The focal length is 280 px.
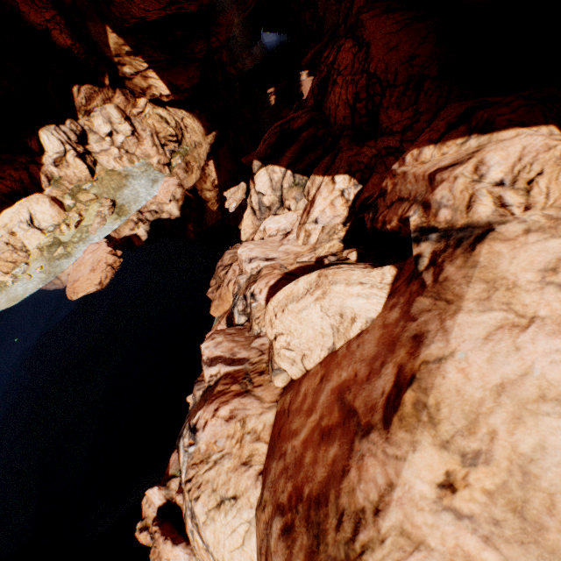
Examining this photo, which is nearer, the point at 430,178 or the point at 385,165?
the point at 430,178

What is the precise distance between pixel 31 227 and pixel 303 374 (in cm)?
2665

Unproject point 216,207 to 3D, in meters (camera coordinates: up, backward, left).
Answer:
(5.73, -21.95, 5.04)

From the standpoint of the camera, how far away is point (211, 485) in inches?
195

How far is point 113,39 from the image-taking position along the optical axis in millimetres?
22422

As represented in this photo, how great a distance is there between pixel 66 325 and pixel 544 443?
22.1 meters

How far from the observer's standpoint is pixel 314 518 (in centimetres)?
322

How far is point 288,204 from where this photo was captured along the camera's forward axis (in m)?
13.0

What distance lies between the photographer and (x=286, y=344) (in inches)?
218

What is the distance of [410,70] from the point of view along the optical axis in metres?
9.35

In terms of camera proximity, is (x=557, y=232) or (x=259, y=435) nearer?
(x=557, y=232)

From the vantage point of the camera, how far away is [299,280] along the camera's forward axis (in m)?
5.81

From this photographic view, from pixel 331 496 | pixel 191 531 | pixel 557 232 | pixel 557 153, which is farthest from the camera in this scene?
pixel 191 531

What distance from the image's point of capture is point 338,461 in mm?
3453

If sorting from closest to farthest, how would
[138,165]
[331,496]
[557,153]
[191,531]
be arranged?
[331,496]
[557,153]
[191,531]
[138,165]

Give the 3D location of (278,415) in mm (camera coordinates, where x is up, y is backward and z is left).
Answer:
(-2648, -5484, 43)

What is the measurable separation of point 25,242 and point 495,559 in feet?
96.9

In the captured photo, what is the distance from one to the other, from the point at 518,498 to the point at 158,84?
3316 cm

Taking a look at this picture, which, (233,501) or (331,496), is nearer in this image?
(331,496)

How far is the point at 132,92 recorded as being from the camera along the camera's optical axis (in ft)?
87.0

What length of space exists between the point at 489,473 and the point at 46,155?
1222 inches

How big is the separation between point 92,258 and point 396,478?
77.8 feet

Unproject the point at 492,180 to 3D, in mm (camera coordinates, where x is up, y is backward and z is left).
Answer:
(1605, -4484, -3384)
